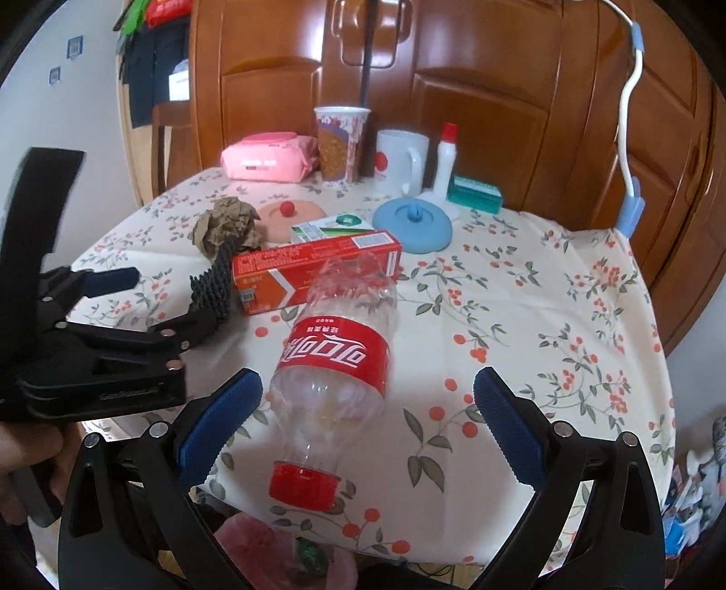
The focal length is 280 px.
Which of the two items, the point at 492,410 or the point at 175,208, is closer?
the point at 492,410

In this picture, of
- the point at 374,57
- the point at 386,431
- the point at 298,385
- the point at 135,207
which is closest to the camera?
the point at 298,385

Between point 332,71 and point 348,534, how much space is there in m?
0.561

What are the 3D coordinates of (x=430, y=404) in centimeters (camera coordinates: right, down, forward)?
(4.6, 7.1, 17.1)

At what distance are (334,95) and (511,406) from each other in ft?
1.628

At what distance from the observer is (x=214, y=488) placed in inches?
4.62

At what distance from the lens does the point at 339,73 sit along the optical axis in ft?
1.162

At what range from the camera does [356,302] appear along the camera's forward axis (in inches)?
6.09

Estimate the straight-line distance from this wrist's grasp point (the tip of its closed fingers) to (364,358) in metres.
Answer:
0.007

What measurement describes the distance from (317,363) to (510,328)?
18.5 centimetres

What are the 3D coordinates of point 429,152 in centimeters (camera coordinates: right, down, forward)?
(11.4, -24.1, 41.3)

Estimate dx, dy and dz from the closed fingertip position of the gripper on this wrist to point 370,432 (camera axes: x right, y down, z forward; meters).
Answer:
(0.005, 0.046, 0.026)

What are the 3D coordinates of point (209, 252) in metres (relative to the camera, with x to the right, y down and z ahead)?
(-0.143, -0.042, 0.234)

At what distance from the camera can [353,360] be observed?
0.126 m

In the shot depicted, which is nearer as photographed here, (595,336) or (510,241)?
(595,336)

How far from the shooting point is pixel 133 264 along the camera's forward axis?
0.843 feet

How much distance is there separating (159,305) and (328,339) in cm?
19.4

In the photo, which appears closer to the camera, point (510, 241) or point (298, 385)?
point (298, 385)

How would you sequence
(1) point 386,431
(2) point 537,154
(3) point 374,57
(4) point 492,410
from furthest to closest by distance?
(2) point 537,154
(3) point 374,57
(1) point 386,431
(4) point 492,410

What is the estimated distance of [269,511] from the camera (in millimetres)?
112

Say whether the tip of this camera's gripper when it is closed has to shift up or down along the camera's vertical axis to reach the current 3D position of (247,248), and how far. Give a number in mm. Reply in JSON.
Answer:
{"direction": "up", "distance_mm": 81}

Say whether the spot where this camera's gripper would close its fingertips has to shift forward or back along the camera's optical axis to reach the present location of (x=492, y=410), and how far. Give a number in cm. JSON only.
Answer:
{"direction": "back", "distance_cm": 4.0}

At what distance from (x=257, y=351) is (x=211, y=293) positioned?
0.054 metres

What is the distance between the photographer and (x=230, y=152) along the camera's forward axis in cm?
40.1

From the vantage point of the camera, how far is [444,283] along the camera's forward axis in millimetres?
263

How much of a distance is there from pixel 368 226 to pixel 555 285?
0.773ft

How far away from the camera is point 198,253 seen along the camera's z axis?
0.275 metres
